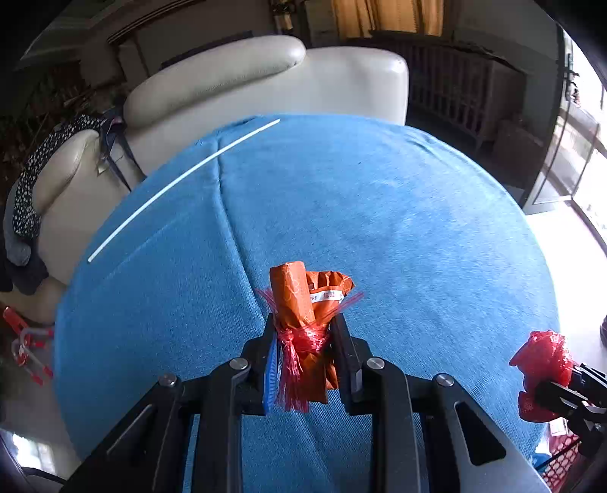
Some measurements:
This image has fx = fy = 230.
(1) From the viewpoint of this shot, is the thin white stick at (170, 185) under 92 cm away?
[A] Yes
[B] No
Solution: [A]
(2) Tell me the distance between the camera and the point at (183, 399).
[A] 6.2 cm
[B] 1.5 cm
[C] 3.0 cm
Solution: [A]
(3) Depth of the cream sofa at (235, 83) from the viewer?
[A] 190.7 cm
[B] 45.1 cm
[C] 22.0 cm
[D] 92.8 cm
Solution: [B]
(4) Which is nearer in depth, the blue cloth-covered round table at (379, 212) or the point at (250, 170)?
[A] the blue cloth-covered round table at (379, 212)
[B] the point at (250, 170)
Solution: [A]
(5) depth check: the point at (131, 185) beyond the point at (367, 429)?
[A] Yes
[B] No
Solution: [A]
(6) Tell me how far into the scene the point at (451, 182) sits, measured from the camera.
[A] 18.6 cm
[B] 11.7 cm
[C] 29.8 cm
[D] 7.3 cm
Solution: [C]
